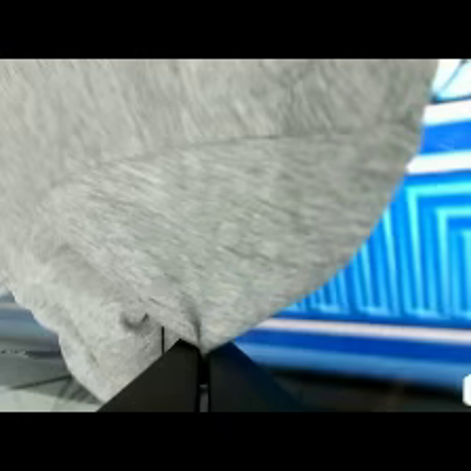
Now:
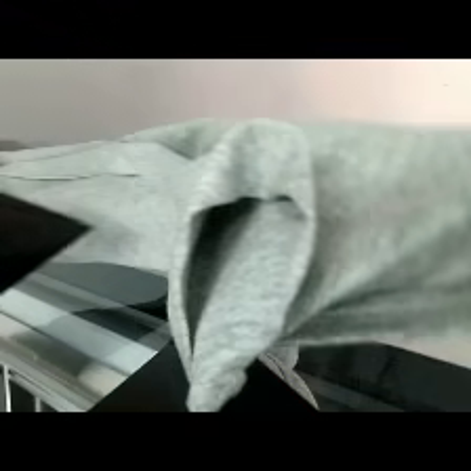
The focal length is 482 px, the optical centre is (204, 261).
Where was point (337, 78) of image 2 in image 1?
out of view
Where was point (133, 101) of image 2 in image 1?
out of view
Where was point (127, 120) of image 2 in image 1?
out of view
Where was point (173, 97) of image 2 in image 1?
out of view
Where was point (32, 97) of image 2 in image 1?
out of view
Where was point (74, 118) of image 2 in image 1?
out of view
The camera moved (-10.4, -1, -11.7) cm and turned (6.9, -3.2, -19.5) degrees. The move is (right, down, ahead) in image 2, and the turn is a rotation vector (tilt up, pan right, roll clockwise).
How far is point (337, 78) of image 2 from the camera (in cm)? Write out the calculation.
In image 1: out of view, so can't triangulate
Depth ≈ 28.5 cm
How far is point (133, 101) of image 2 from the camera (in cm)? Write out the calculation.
In image 1: out of view, so can't triangulate
Depth ≈ 39.2 cm
